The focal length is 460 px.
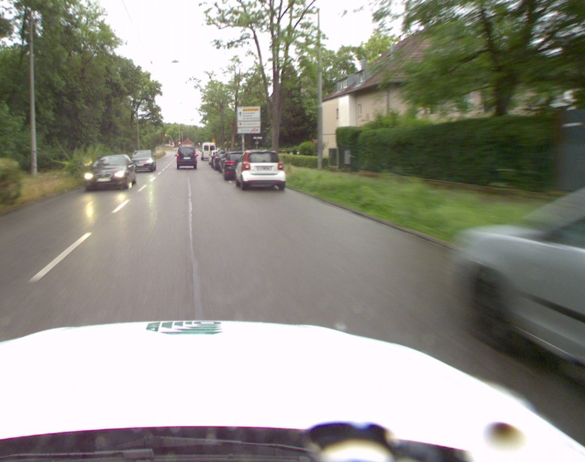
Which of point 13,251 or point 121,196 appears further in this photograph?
point 121,196

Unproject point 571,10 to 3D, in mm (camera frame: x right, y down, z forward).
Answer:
(6185, -5042, 11660)

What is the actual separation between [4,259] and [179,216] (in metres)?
4.65

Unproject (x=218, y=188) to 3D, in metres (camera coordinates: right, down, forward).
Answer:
(-2.83, -1.52, 17.36)

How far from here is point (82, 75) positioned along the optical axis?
3865 centimetres

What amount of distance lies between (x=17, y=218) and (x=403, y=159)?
14.8 metres

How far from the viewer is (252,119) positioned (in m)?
38.4

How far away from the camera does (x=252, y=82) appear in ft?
168

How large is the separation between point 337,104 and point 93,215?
37012 mm

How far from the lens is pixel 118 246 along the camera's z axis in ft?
22.9

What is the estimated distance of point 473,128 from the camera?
14993 millimetres

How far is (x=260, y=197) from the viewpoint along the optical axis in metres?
14.5

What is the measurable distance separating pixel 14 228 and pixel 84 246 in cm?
300

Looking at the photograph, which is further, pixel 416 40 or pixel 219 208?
pixel 416 40

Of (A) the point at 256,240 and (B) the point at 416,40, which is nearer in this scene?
(A) the point at 256,240

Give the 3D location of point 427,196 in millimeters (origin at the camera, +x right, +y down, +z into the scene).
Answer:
(2615, -770, 10375)

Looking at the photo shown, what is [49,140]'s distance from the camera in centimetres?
3528

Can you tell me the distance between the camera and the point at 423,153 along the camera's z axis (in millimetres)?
18077

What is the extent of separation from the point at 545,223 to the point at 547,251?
0.18 meters

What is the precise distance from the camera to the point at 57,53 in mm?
31732

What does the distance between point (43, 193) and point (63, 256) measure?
10.7 metres

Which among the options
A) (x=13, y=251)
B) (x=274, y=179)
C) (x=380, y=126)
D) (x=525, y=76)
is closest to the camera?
(x=13, y=251)

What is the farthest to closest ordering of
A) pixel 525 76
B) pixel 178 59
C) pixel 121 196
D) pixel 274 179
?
pixel 178 59
pixel 274 179
pixel 121 196
pixel 525 76
